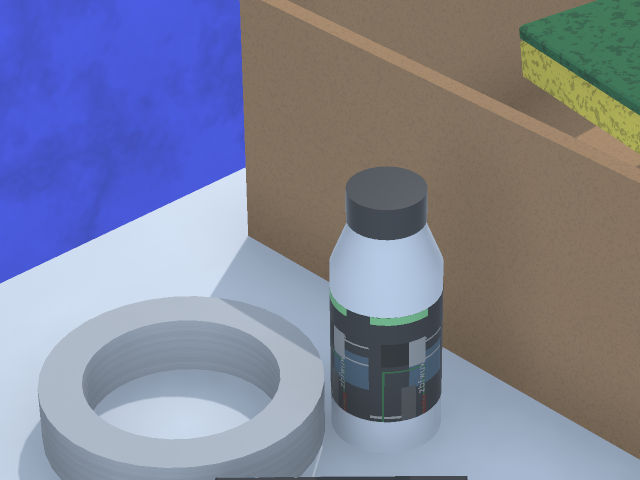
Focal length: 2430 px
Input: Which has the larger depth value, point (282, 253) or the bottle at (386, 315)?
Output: Point (282, 253)
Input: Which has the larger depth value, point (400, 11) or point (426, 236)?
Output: Point (400, 11)
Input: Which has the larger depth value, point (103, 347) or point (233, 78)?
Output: Point (233, 78)
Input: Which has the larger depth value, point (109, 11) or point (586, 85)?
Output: Point (109, 11)
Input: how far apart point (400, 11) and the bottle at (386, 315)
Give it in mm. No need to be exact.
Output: 208 millimetres
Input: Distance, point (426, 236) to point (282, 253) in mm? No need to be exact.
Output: 159 millimetres
